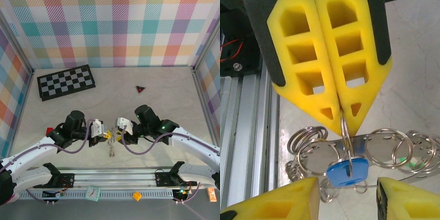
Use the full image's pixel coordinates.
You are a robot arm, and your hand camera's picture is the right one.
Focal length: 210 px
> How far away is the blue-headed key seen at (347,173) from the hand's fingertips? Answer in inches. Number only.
0.8
